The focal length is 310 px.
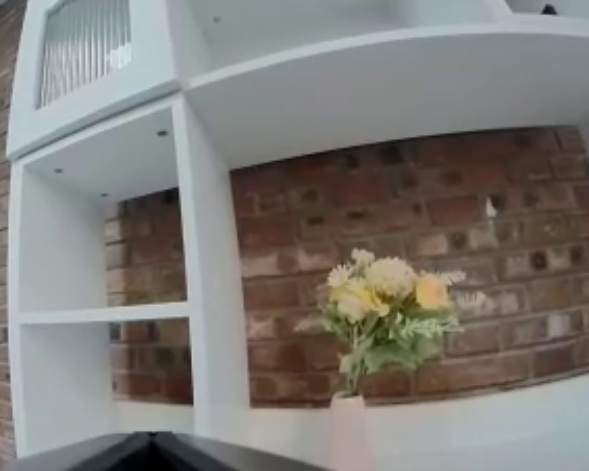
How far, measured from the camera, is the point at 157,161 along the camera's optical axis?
0.445 m

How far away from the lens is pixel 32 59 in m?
0.365

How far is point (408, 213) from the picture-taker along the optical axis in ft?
2.049

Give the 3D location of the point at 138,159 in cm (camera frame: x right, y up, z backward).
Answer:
(-22.0, 12.0, -42.3)

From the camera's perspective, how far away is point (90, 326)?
437 mm

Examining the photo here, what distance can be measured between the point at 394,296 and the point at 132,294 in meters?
0.500

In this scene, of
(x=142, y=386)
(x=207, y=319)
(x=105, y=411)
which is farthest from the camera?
(x=142, y=386)

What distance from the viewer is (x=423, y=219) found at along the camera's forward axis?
622mm

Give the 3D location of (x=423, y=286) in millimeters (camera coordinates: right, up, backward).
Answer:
(148, -54, -377)

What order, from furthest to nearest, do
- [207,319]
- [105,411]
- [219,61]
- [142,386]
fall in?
1. [219,61]
2. [142,386]
3. [105,411]
4. [207,319]

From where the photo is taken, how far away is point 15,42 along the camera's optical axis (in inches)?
32.10

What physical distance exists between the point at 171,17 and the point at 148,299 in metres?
0.510

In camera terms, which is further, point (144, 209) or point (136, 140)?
point (144, 209)

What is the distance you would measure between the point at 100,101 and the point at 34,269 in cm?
25.6

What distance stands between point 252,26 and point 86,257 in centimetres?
57.6

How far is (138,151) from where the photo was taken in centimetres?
40.2

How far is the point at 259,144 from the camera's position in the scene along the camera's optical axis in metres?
0.506

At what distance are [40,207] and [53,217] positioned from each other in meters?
0.029

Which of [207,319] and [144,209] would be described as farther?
[144,209]

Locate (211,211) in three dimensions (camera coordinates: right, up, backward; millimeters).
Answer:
(-97, 30, -373)

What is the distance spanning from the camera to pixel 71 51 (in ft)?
1.195

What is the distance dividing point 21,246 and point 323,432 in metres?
0.537

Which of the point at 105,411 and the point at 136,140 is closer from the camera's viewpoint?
the point at 136,140
